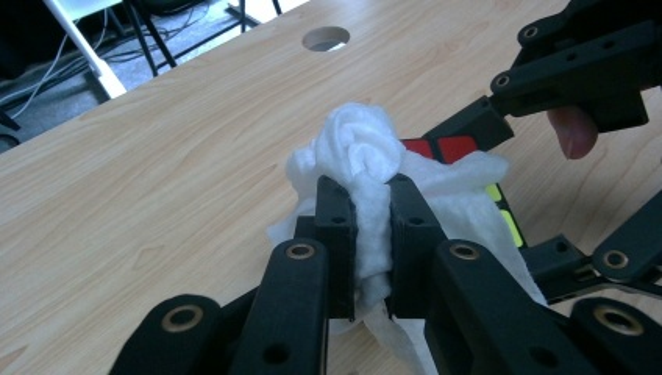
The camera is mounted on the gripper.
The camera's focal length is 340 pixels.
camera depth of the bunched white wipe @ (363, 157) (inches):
3.9
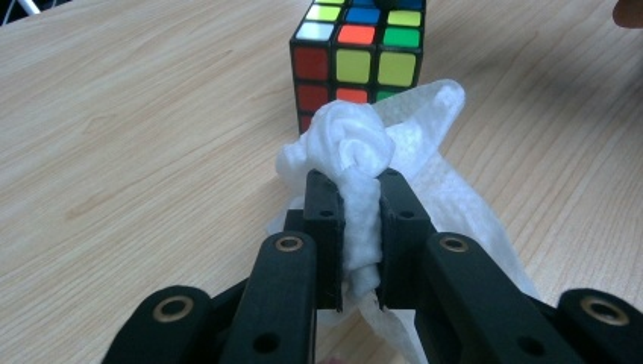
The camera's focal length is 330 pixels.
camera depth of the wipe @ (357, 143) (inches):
3.9
